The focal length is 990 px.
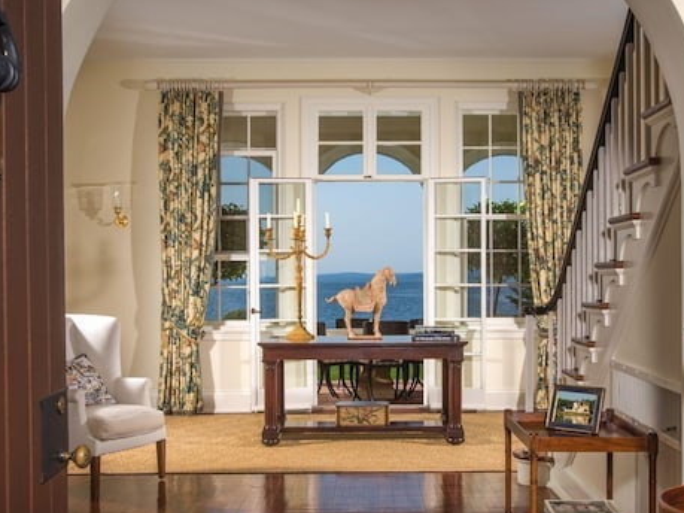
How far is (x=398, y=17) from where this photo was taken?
7.44m

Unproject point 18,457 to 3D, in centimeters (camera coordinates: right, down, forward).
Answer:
(-58, 36, 180)

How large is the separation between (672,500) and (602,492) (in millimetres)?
2285

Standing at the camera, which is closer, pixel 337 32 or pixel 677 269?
pixel 677 269

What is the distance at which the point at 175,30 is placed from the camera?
7.87 meters

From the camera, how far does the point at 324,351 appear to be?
23.5 feet

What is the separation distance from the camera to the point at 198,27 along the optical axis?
7.76 meters

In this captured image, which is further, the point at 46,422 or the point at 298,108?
the point at 298,108

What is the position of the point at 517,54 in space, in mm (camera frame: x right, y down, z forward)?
(1543, -1771, 8673)

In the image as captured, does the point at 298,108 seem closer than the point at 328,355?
No

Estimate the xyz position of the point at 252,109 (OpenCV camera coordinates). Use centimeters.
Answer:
(-80, -131, 892)

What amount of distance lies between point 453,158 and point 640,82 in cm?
464

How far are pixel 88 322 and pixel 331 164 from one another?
3.25 m

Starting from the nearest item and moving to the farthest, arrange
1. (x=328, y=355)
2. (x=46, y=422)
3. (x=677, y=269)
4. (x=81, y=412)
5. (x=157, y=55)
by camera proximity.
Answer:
(x=46, y=422) < (x=677, y=269) < (x=81, y=412) < (x=328, y=355) < (x=157, y=55)

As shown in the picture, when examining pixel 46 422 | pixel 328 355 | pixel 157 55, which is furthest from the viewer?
pixel 157 55

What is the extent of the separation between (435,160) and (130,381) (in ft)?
12.5

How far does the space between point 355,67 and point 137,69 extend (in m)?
1.94

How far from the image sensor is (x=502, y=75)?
8.86 meters

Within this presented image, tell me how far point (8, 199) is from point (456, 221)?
23.8ft

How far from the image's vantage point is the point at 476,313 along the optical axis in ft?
28.9

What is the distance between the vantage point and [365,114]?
29.2 ft

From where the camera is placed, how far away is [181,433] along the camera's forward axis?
7856 millimetres

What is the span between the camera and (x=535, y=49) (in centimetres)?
850
